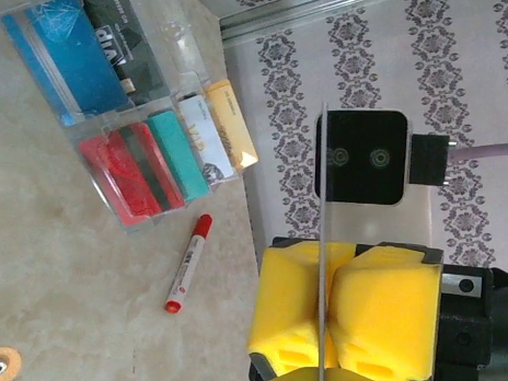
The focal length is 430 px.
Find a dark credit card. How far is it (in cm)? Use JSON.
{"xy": [122, 38], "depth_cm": 35.2}
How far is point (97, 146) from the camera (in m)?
0.367
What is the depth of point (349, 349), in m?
0.113
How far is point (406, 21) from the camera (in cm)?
71.6
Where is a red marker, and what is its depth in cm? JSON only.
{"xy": [183, 279], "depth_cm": 46.7}
